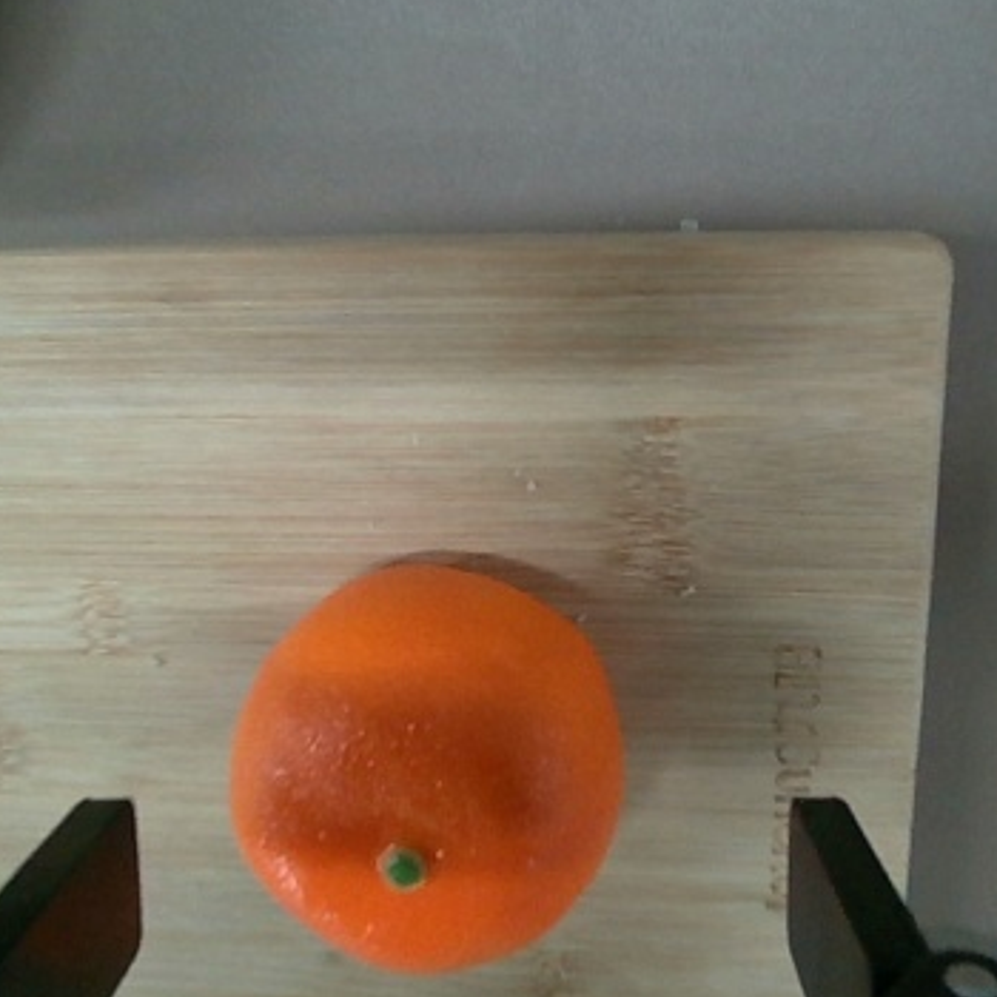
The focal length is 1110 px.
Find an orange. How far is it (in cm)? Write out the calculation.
Position in the image: (428, 733)
Opposite edges: (341, 947), (519, 590)
Apparent size = √((519 − 341)² + (947 − 590)²) = 399 px
Actual size ≈ 7.1 cm
Depth = focal length × actual size ÷ apparent size = 1110 × 7.1 ÷ 399 = 19.8 cm
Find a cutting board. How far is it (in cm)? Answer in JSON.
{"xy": [132, 457], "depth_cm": 23.3}
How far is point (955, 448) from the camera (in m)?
0.229
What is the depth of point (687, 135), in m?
0.218
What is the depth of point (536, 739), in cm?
19.1
